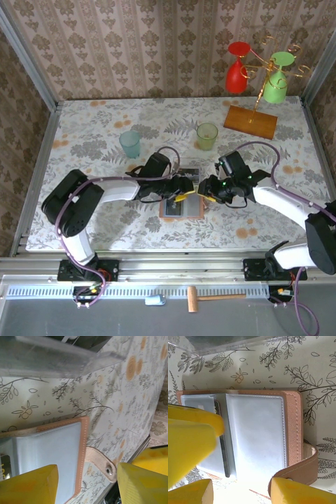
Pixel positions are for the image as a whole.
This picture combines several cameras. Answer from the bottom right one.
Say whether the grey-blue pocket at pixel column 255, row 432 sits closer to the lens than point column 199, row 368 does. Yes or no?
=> yes
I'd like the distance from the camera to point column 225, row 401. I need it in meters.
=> 0.171 meters
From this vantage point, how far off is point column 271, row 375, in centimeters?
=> 14.6 centimeters
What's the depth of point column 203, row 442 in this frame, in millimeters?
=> 107 millimeters
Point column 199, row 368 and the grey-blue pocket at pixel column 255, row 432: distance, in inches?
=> 3.7 inches
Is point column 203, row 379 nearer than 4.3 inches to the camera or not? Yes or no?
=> no
